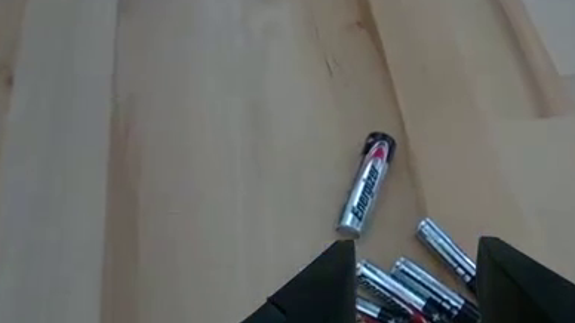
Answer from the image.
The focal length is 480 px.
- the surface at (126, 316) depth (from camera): 0.20 m
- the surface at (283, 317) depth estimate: 0.07 m
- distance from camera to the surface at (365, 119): 0.24 m
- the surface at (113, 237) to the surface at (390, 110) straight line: 0.14 m
